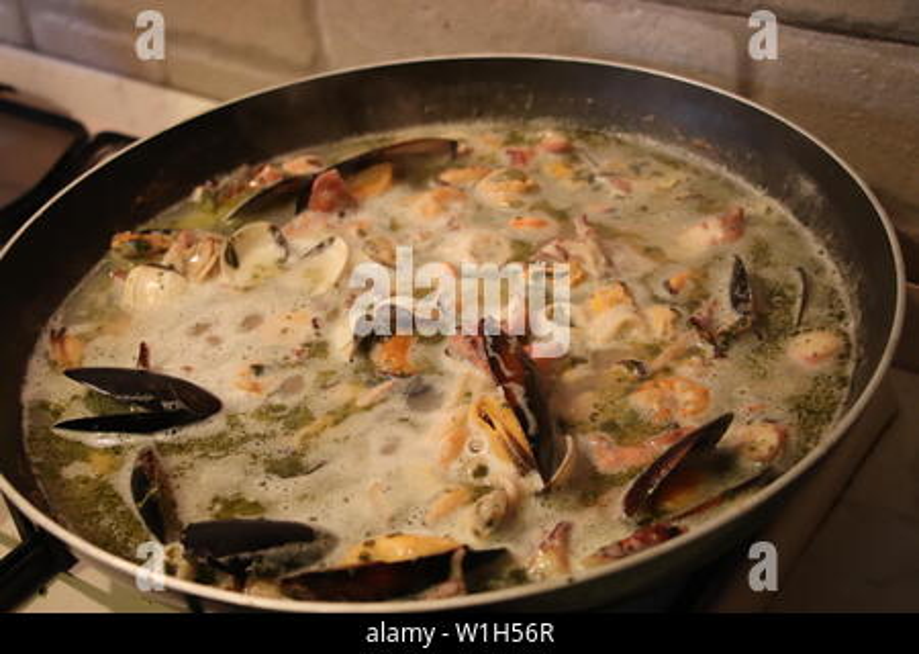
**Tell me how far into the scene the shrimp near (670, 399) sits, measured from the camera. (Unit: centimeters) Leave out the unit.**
46.8

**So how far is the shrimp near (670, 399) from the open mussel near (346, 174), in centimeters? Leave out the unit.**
17.8

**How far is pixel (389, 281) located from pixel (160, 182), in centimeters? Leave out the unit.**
12.3

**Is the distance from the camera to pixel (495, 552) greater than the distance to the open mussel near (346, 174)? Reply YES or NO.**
NO

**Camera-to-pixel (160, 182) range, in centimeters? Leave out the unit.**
58.8

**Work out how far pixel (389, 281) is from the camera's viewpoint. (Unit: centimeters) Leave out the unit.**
52.9

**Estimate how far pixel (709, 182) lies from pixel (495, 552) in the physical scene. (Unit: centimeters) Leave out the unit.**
20.9

